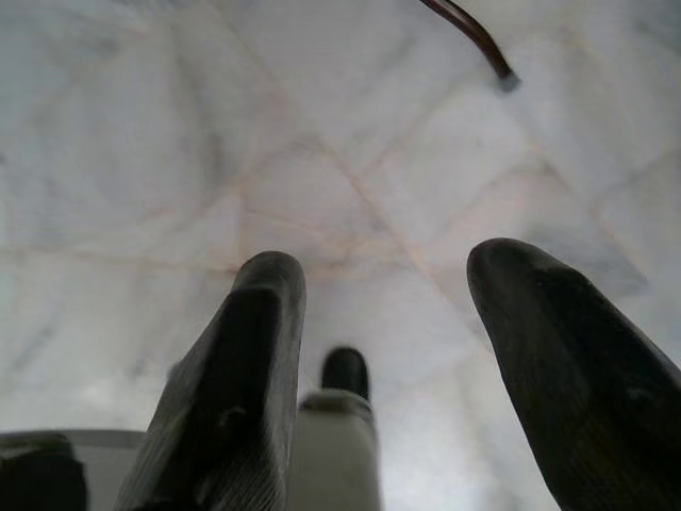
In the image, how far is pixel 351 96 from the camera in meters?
0.68

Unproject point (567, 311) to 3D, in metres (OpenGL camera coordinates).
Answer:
(0.035, -0.009, -0.067)

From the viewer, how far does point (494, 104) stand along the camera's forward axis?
0.67 m

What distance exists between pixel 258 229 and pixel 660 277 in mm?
603

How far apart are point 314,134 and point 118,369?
466 mm

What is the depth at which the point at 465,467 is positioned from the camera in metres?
0.61

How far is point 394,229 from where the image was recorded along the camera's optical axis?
25.78 inches

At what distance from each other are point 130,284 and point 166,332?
0.312 feet

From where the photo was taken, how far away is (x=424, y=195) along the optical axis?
2.157 feet

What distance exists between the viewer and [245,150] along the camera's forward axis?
67.8 centimetres

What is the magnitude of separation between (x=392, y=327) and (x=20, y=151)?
765 mm

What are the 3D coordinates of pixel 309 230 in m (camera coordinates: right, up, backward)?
(-0.050, 0.031, -0.659)

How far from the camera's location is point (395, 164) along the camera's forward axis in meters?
0.66

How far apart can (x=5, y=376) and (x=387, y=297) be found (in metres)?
0.59

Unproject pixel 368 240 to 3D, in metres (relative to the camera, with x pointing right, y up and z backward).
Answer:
(0.040, 0.016, -0.655)

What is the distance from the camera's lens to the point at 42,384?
0.65 meters

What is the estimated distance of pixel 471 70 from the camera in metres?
0.67

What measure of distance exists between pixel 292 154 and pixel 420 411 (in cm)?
43.0
